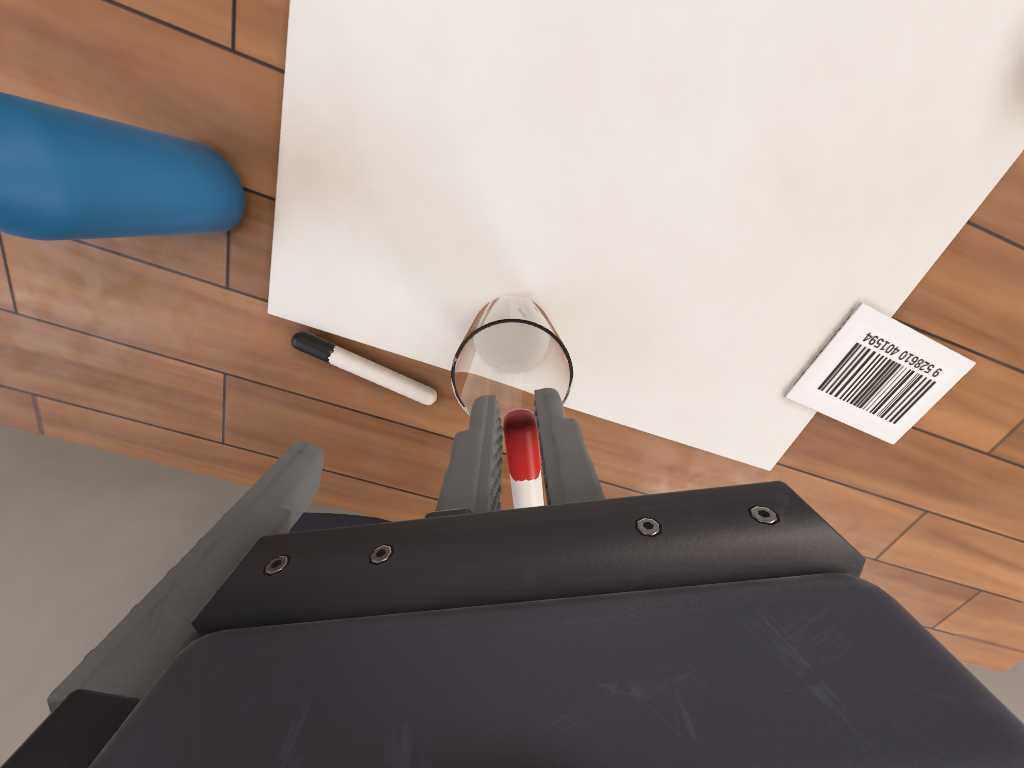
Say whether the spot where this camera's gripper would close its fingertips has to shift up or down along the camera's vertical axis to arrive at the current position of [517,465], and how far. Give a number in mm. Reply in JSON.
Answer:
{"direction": "down", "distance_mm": 27}

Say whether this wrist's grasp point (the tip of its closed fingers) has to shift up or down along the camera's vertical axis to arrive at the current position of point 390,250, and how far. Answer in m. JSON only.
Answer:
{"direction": "up", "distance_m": 0.117}

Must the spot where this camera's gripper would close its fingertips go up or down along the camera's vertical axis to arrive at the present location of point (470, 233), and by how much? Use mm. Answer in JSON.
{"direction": "up", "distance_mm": 128}

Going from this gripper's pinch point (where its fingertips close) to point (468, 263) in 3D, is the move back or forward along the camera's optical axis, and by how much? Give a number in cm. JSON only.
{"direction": "forward", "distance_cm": 12.3}

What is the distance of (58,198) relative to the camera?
0.526ft

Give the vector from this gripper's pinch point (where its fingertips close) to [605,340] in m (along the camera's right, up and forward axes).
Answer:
(0.079, 0.050, 0.150)

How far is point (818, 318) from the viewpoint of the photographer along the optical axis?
1.005ft

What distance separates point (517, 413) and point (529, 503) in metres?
0.049

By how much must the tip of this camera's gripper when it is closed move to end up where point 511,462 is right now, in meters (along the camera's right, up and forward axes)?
(-0.003, -0.026, 0.011)

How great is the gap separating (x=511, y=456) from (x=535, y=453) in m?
0.012

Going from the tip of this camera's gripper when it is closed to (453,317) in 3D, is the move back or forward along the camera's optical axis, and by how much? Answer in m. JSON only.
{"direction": "forward", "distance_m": 0.141}

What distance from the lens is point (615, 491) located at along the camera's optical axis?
386 millimetres

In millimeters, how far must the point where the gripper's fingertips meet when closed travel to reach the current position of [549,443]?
46

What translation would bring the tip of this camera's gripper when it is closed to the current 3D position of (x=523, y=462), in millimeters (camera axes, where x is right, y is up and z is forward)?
(3, -25, 9)

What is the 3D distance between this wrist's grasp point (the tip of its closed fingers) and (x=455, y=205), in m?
0.186

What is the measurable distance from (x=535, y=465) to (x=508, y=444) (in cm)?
1.7

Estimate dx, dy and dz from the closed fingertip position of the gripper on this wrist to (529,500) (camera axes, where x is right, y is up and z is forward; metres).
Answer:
(0.006, -0.047, 0.019)

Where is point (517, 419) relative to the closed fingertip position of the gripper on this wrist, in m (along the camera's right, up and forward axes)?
(0.000, -0.004, 0.003)

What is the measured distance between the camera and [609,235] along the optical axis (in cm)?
27.9

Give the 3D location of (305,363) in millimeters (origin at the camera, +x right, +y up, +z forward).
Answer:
(-185, 18, 324)
